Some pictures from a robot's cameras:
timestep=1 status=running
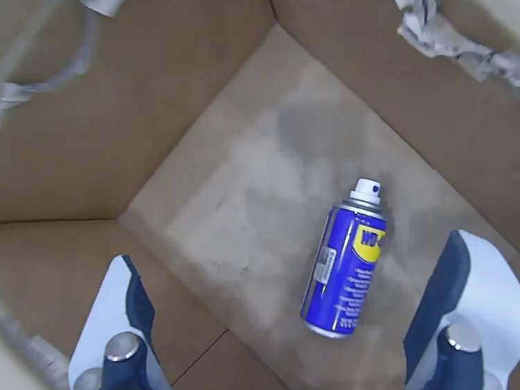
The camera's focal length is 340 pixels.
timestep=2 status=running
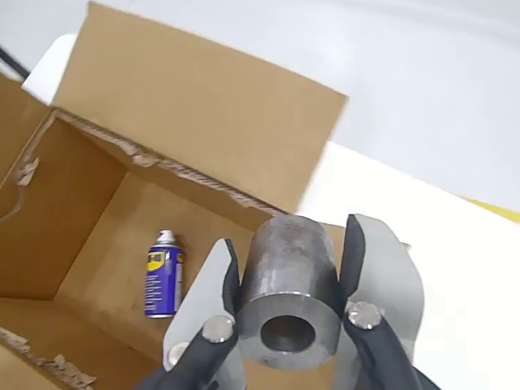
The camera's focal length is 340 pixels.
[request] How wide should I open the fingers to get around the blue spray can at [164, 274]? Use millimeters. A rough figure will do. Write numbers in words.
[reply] Forty-four millimetres.
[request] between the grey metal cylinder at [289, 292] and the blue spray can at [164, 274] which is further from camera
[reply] The blue spray can.
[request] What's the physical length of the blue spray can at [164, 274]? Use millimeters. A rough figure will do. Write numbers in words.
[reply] One hundred twelve millimetres.
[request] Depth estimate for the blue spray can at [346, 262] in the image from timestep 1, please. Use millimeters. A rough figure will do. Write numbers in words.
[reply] Two hundred thirty-five millimetres.
